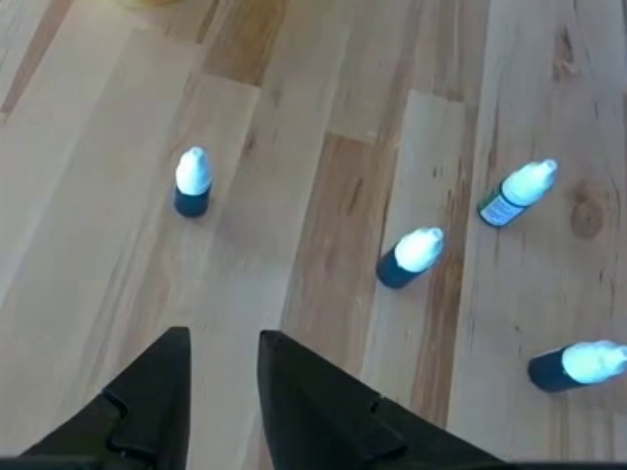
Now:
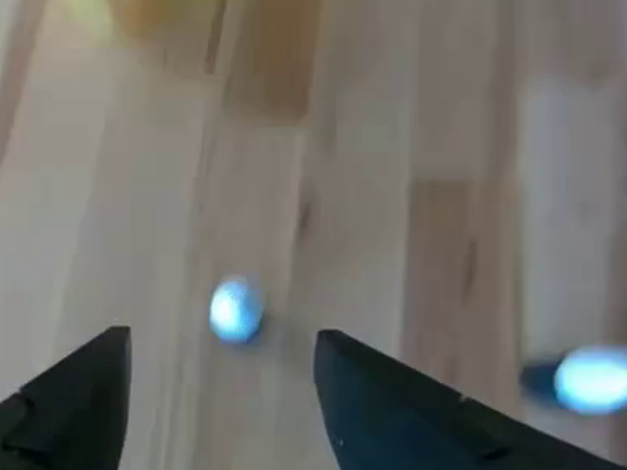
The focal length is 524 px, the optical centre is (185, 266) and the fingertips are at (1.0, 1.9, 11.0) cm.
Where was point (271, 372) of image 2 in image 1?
[209, 238]
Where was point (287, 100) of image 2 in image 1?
[251, 69]
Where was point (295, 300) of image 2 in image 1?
[234, 194]
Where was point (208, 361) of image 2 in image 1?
[165, 223]
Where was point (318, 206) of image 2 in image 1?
[259, 139]
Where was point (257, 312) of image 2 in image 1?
[208, 181]
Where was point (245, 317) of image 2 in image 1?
[201, 174]
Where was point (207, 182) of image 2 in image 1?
[184, 111]
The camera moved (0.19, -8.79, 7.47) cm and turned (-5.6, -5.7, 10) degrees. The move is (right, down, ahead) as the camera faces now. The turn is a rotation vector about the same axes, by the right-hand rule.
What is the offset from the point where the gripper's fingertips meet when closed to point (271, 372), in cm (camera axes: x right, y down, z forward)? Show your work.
In image 1: (209, 238)
Lens distortion: small
Without the rotation = (209, 238) rotated by (5.6, 5.7, -10) degrees = (252, 177)
Parallax in y = 177 − 372 = -195 px
Pixels from centre = 177 − 266 = -89 px
Depth = (focal length × move down − pixels from centre × move ahead) / parallax = (524 × (-8.79) − (-89) × 7.47) / (-195) = (-4605.96 − (-664.83)) / (-195) = -3941.13 / (-195) = 20.2 cm
Right of the camera = (x − centre x) × depth / focal length = (271 − 185) × 20.2 / 524 = 3.3 cm
Down from the camera = (y − centre y) × depth / focal length = (372 − 266) × 20.2 / 524 = 4.1 cm
Offset = (right, down, depth) − fingertips = (3.3, 4.1, 20.2) − (1.0, 1.9, 11.0) = (2.3, 2.2, 9.2) cm
Would the fingertips close on that exact spot? no
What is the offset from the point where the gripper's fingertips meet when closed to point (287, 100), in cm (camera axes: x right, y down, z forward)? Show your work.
In image 1: (251, 69)
Lens distortion: small
Without the rotation = (251, 69) rotated by (5.6, 5.7, -10) degrees = (266, -9)
Parallax in y = -9 − 100 = -109 px
Pixels from centre = -9 − 266 = -275 px
Depth = (focal length × move down − pixels from centre × move ahead) / parallax = (524 × (-8.79) − (-275) × 7.47) / (-109) = (-4605.96 − (-2054.25)) / (-109) = -2551.71 / (-109) = 23.4 cm
Right of the camera = (x − centre x) × depth / focal length = (287 − 185) × 23.4 / 524 = 4.6 cm
Down from the camera = (y − centre y) × depth / focal length = (100 − 266) × 23.4 / 524 = -7.4 cm
Offset = (right, down, depth) − fingertips = (4.6, -7.4, 23.4) − (1.0, 1.9, 11.0) = (3.6, -9.3, 12.4) cm
Would the fingertips close on that exact spot? no
